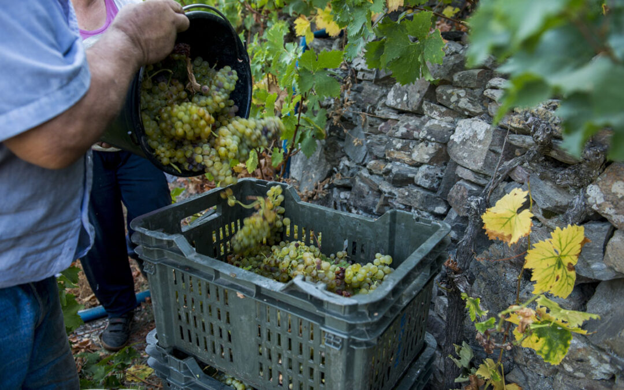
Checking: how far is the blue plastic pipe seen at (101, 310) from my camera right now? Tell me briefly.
Approximately 8.4 ft.
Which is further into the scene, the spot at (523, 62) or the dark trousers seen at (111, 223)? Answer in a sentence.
The farther one is the dark trousers seen at (111, 223).
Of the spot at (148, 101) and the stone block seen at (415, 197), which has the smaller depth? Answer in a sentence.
The spot at (148, 101) is nearer the lens.
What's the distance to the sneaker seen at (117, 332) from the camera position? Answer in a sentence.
The sneaker seen at (117, 332) sits about 8.0 ft away.
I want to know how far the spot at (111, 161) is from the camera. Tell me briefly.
Approximately 7.3 ft.
